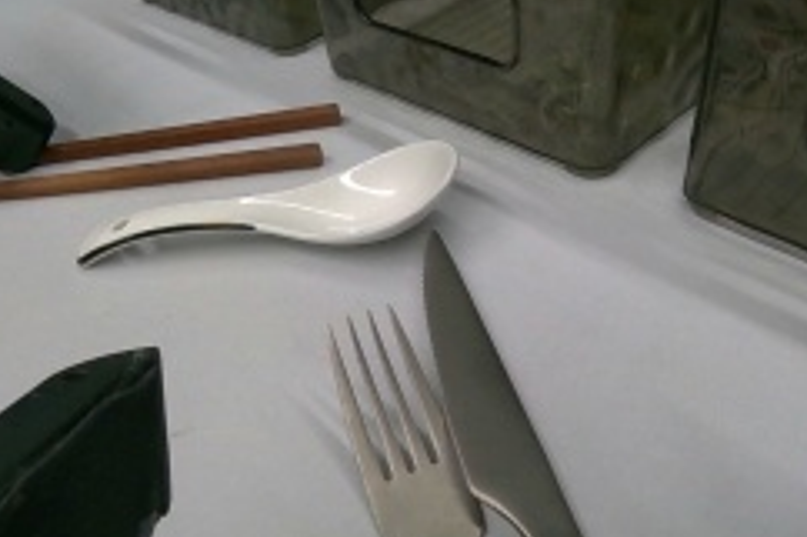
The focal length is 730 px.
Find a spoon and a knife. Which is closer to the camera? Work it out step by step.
Spoon: pixel (368, 201), depth ≈ 23.0 cm
Knife: pixel (511, 478), depth ≈ 16.5 cm
Comparison: 16.5 < 23.0
Closer: knife
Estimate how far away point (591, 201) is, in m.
0.236
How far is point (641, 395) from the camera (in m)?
0.180
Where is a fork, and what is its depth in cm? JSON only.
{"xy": [428, 511], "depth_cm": 16.3}
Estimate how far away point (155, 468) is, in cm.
8.1
